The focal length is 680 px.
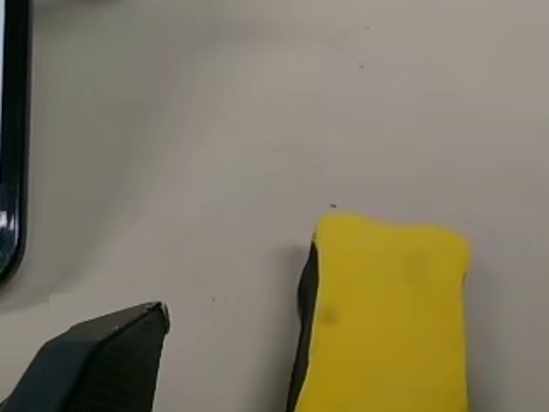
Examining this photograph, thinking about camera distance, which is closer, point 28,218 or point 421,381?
point 421,381

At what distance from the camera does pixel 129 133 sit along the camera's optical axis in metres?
0.18

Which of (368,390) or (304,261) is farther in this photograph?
(304,261)

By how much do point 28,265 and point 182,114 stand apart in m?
0.07

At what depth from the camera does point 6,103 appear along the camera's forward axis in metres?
0.15

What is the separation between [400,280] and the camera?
0.13 metres

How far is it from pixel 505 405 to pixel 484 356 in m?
0.01

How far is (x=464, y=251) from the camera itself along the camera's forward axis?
14.1 cm

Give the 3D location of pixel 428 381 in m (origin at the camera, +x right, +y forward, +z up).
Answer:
(0.027, 0.117, -0.031)

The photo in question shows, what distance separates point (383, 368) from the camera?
11.8cm

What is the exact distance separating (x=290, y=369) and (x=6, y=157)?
74 millimetres

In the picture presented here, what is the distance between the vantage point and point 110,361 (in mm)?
79

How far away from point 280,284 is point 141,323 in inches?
2.43

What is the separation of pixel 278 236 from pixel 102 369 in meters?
0.09

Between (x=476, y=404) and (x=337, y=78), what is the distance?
12.1 cm

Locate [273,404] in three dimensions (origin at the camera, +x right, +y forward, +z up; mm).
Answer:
(0, 128, -38)

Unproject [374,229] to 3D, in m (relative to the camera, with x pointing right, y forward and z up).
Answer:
(0.022, 0.144, -0.005)

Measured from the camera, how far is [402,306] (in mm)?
129

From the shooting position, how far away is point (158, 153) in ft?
0.59

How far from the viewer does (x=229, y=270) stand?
0.15m
